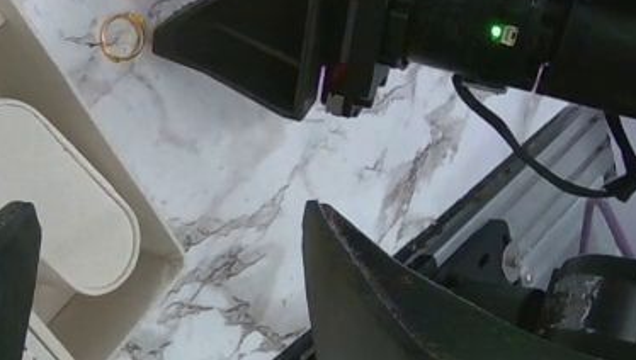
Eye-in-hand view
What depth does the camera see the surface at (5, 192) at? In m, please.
About 0.195 meters
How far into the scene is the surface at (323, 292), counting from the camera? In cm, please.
About 12.4 centimeters
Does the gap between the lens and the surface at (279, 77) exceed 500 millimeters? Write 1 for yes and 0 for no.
0
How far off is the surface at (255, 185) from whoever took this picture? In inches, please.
About 15.5 inches
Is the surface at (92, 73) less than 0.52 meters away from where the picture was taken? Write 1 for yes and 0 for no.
1
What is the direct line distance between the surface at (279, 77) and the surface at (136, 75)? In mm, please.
About 76 millimeters
